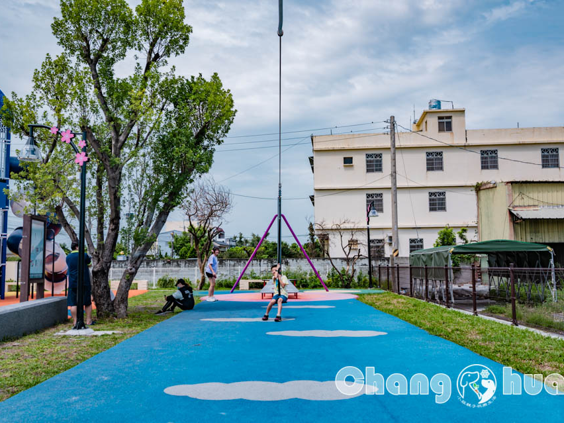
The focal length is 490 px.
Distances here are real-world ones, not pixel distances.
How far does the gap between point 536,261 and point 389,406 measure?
566 inches

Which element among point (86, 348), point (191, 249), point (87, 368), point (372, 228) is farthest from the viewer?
point (191, 249)

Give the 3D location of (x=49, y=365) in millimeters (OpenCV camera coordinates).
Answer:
(-3393, 2239, 7069)

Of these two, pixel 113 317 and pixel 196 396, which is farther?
pixel 113 317

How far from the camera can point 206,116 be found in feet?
48.0

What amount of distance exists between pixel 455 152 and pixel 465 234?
5936 millimetres

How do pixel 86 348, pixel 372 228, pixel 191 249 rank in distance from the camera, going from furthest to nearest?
pixel 191 249
pixel 372 228
pixel 86 348

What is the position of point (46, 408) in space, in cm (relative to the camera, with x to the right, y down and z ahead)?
(-240, 200, 494)

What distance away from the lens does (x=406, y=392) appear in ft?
18.2

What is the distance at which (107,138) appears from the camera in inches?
536

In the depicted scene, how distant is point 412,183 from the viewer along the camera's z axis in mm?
35216

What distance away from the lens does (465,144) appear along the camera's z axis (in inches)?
1383

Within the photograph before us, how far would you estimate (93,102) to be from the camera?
13.2m

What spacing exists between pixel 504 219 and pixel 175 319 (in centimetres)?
1595

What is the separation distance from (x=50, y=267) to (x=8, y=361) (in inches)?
506

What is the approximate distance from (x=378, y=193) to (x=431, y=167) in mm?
4265

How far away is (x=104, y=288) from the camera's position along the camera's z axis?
12672 millimetres

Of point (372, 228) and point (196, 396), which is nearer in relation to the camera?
point (196, 396)

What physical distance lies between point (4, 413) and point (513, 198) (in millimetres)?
21252

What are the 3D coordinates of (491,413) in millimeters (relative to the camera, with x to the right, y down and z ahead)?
(2024, 1952, 4770)

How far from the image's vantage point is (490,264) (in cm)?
1924

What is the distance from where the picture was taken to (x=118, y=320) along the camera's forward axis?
12438 millimetres

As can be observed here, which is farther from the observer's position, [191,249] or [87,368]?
[191,249]
